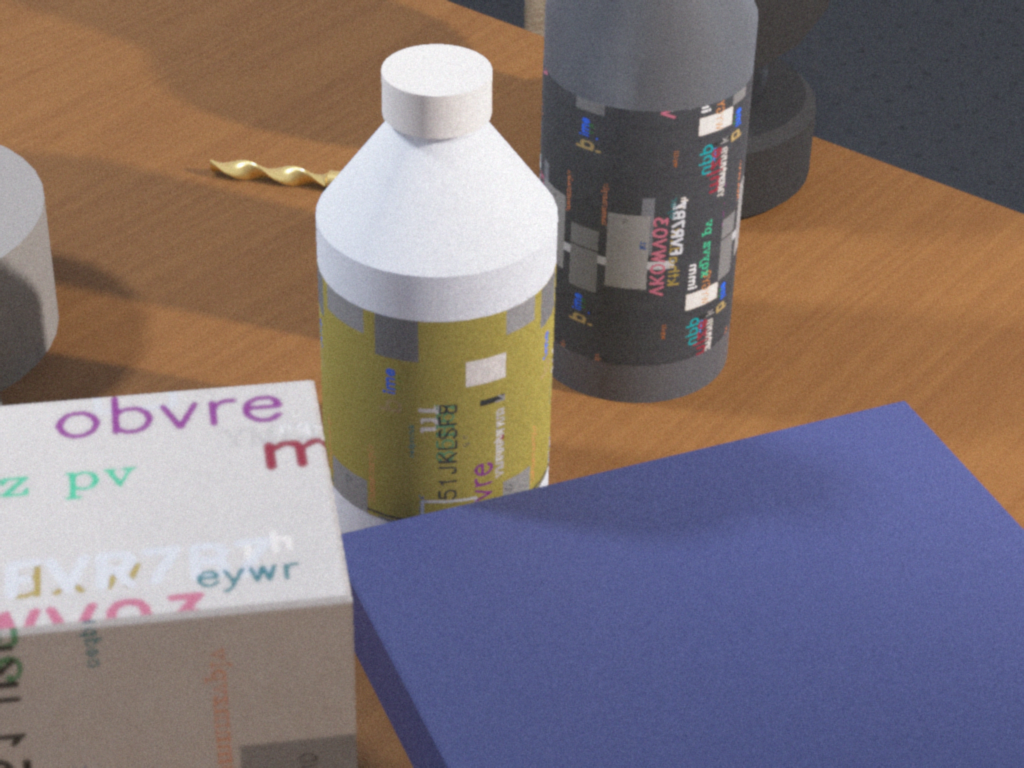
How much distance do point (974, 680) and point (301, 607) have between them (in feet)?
1.037

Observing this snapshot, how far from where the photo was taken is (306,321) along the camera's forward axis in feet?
2.515

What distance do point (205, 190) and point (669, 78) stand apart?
0.785 feet

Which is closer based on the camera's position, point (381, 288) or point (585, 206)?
point (381, 288)

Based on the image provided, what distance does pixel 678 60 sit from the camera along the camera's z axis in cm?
65.9

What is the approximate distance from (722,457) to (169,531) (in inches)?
14.05

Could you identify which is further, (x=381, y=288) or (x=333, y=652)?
(x=381, y=288)

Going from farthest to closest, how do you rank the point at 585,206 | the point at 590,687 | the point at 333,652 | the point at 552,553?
the point at 585,206
the point at 552,553
the point at 590,687
the point at 333,652

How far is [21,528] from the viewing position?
1.071 ft

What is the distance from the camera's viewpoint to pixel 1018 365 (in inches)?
29.65

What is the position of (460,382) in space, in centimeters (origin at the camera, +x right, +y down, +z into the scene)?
(-1.4, 0.0, 62.3)

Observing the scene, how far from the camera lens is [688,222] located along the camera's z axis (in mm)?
694

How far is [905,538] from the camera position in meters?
0.636

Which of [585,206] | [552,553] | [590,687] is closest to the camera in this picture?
[590,687]

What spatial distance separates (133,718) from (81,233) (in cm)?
51.0

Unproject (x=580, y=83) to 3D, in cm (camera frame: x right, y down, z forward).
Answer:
(2.1, -9.1, 67.2)

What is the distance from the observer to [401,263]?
60.3cm

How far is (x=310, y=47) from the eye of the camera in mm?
934

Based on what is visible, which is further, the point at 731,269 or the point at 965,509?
the point at 731,269

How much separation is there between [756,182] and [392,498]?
0.233 m

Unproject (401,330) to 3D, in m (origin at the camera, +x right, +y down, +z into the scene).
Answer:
(-0.030, -0.015, 0.614)

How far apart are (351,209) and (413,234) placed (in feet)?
0.070

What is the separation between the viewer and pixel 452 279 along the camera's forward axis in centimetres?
60.3
